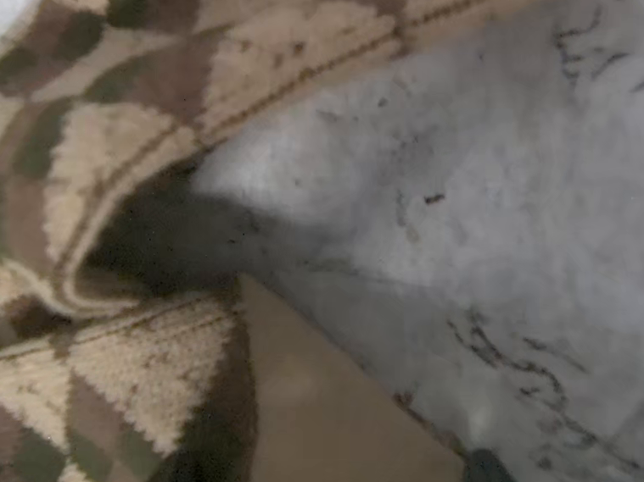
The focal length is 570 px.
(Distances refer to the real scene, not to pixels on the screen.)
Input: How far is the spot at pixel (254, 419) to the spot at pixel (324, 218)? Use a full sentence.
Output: The segment joining the spot at pixel (254, 419) and the spot at pixel (324, 218) has a length of 1.4 inches.
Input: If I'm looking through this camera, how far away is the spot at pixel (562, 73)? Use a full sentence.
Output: The spot at pixel (562, 73) sits 3.5 inches from the camera.
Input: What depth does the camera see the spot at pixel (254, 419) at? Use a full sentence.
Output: Relative to the camera, the spot at pixel (254, 419) sits at a depth of 3.9 inches.
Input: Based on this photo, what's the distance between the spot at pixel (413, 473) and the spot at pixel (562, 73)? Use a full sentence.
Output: The actual distance between the spot at pixel (413, 473) and the spot at pixel (562, 73) is close to 2.6 inches.
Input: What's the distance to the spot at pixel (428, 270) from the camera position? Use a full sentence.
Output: The camera sees the spot at pixel (428, 270) at a depth of 4.1 inches.
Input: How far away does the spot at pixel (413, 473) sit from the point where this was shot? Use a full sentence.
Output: The range from the camera to the spot at pixel (413, 473) is 3.9 inches.
